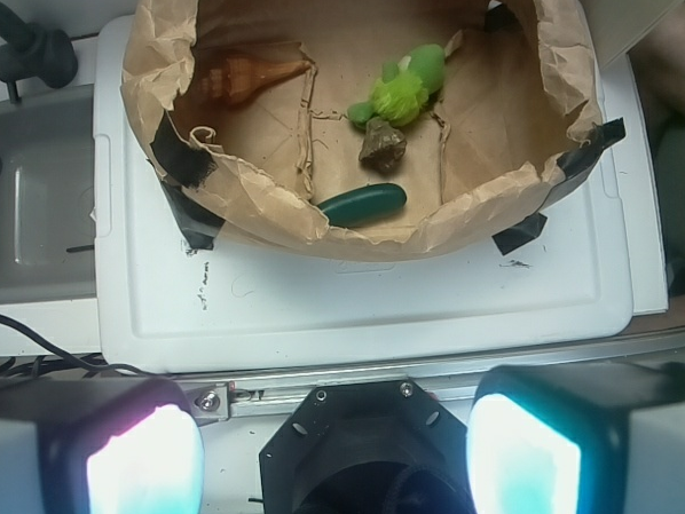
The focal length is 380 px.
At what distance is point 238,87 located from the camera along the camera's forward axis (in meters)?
0.282

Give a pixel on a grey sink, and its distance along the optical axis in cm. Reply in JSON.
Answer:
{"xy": [29, 195], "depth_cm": 30.2}

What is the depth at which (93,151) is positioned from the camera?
0.998 ft

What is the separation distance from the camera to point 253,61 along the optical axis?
0.940 ft

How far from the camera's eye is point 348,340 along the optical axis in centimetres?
28.8

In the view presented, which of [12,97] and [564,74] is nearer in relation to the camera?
[564,74]

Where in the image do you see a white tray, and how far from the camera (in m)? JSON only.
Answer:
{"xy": [361, 310], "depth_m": 0.290}

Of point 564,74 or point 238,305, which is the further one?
point 238,305

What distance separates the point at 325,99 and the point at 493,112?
0.136 m

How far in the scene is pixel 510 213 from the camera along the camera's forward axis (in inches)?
7.22

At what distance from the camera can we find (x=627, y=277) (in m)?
0.297

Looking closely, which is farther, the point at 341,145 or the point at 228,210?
the point at 341,145

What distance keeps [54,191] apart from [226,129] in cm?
16.2

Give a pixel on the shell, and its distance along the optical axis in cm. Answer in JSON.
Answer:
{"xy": [247, 76], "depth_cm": 28.2}

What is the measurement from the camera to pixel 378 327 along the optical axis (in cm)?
28.9

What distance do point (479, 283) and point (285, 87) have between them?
219 millimetres

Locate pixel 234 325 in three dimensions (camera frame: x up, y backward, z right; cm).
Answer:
(-5.3, -28.8, -8.4)

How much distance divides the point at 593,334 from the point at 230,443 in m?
0.296

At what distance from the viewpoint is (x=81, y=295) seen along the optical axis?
0.962ft

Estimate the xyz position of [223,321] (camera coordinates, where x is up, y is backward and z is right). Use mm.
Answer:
(-50, -288, -92)
